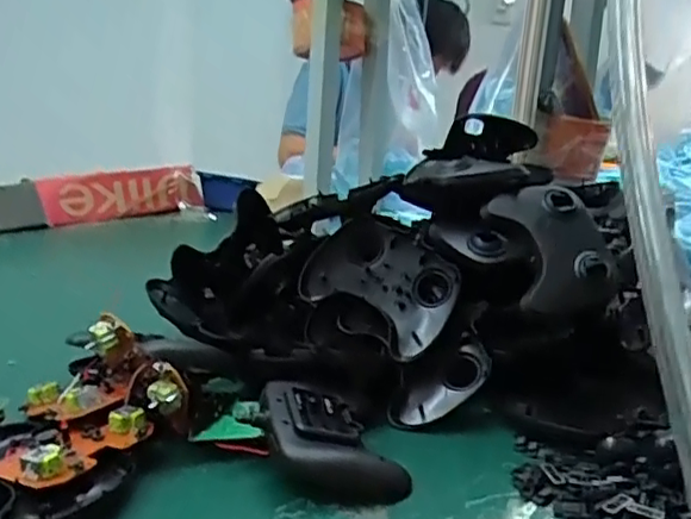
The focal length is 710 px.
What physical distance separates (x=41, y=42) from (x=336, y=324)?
1.536 metres

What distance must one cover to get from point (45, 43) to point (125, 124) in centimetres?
27.9

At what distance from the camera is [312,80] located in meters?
1.040

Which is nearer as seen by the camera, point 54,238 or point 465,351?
point 465,351

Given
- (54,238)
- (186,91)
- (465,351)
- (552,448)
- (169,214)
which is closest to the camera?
(552,448)

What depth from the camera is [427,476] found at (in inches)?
18.15

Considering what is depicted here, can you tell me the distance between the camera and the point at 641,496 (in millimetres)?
434

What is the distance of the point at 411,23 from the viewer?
1.042 meters

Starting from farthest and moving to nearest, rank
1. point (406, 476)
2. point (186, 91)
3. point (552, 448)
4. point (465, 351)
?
point (186, 91) → point (465, 351) → point (552, 448) → point (406, 476)

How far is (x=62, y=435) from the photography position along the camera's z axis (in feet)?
1.438

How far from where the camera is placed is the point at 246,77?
1607 millimetres

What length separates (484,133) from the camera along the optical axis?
0.736m

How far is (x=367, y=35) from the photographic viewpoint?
100.0 centimetres

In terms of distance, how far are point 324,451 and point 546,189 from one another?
331 millimetres

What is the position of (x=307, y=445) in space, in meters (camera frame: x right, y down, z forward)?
(-0.023, 0.115, 0.437)

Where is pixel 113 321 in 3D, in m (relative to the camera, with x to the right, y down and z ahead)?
(-0.157, 0.042, 0.478)

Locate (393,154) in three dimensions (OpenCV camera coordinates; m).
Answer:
(0.079, -0.174, 1.162)

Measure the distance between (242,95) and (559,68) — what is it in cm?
103.9

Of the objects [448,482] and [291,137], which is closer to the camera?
[448,482]

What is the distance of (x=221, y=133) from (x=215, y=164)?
16.3cm

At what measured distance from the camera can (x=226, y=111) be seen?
1767mm

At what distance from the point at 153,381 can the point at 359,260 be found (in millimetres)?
211

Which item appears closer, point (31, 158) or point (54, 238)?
point (54, 238)
